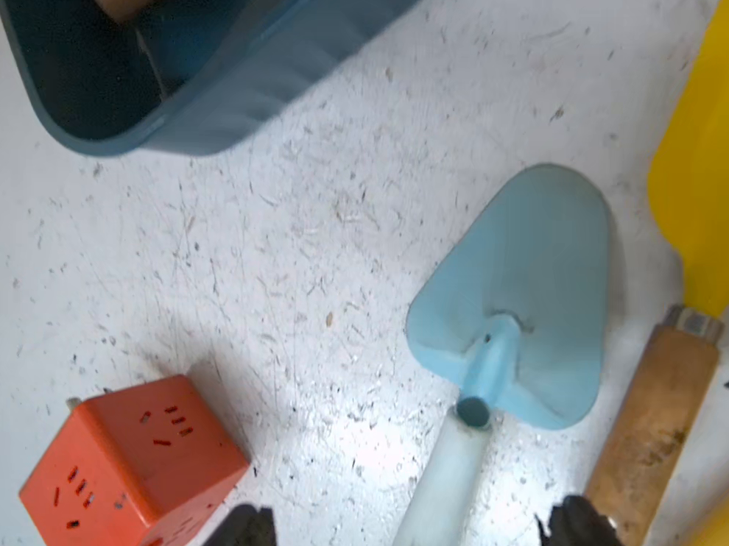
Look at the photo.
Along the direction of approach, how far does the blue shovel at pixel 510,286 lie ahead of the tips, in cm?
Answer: 10.1
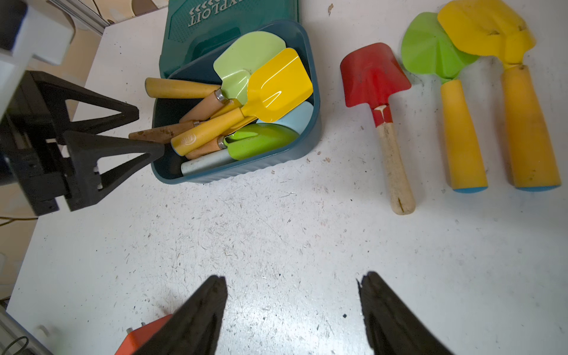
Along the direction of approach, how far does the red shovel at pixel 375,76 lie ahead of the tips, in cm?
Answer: 18.8
